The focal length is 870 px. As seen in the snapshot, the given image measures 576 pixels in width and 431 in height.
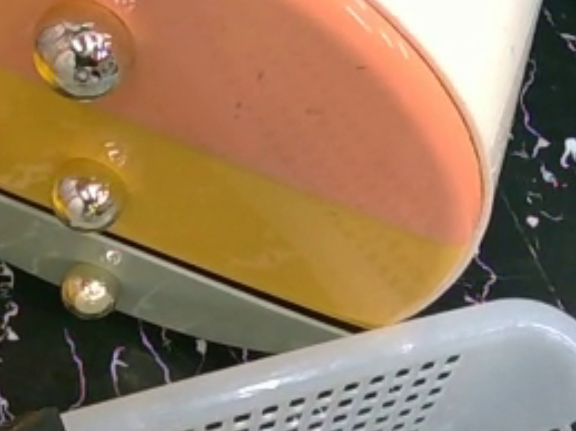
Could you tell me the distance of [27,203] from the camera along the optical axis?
310 mm

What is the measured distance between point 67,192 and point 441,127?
120mm

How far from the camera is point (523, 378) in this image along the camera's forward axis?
33.1 cm

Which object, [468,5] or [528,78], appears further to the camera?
[528,78]

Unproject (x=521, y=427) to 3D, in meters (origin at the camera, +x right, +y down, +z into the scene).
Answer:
(0.096, 0.087, 0.343)

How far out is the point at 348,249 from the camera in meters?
0.266

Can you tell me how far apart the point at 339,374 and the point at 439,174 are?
0.103 m

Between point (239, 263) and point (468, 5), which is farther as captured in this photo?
point (239, 263)

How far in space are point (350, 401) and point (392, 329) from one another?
38 millimetres

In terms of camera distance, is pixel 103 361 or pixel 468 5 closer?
pixel 468 5

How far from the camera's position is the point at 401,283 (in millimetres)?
276

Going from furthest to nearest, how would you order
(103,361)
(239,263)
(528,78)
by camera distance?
(528,78), (103,361), (239,263)

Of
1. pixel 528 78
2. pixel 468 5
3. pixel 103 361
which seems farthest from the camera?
pixel 528 78

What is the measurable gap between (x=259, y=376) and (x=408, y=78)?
0.129 m

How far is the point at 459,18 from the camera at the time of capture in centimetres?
20.6

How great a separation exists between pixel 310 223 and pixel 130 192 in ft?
0.198

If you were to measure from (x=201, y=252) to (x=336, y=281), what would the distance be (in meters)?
0.049

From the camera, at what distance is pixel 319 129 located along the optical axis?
0.719ft

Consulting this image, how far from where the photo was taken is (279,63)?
0.203 m

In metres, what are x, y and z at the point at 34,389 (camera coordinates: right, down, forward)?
(-0.111, 0.077, 0.379)

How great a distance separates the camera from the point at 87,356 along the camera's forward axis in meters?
0.389

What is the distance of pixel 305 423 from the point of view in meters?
0.322

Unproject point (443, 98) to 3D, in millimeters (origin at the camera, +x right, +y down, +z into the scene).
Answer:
(36, -26, 202)
